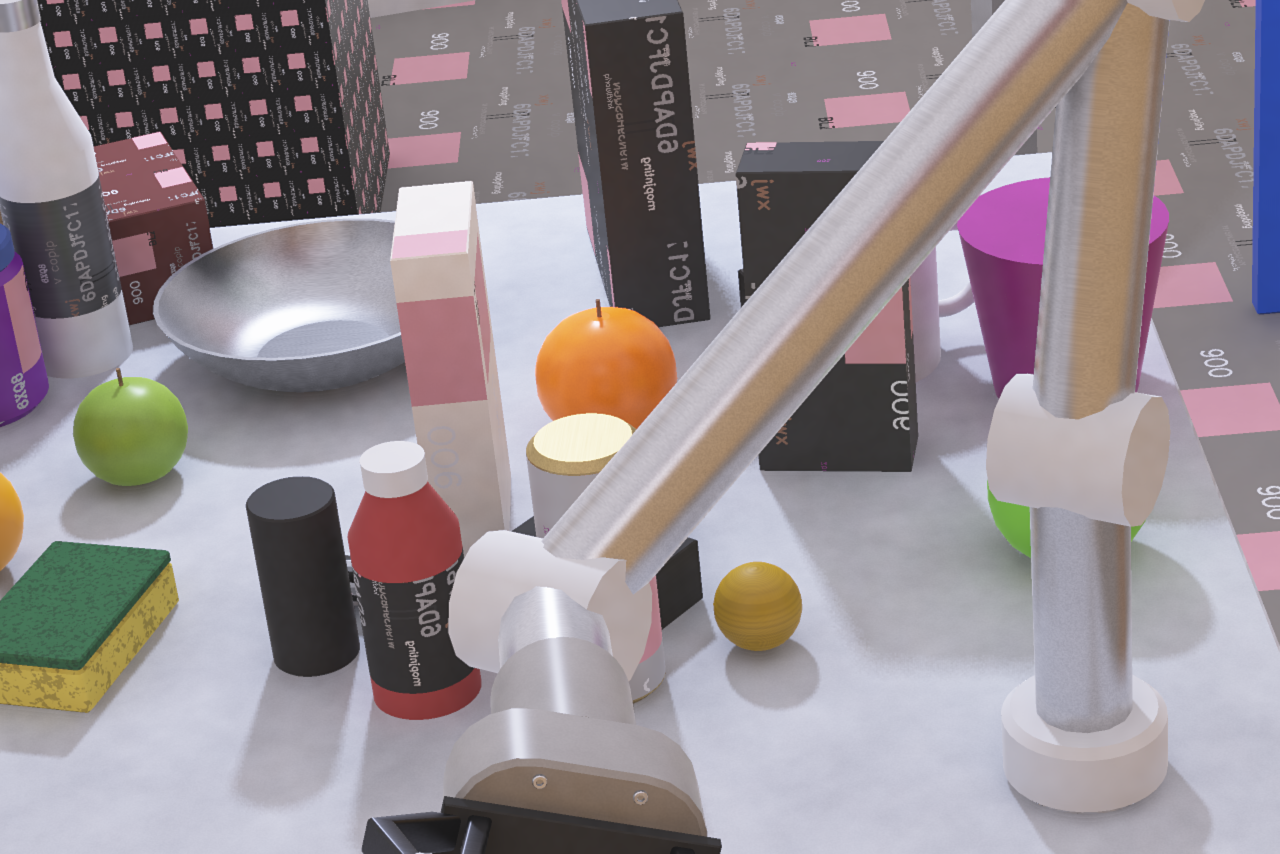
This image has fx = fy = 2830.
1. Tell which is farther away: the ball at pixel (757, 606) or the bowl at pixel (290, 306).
The bowl.
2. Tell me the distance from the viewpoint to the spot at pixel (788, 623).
Approx. 1.35 m.
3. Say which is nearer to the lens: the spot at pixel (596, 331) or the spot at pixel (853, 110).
The spot at pixel (596, 331).
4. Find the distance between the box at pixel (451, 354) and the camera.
Approx. 1.40 m.
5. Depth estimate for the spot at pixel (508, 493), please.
Approx. 1.50 m.
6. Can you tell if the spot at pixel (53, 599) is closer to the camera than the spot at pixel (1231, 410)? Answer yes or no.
Yes.
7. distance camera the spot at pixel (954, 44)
Approx. 4.48 m.
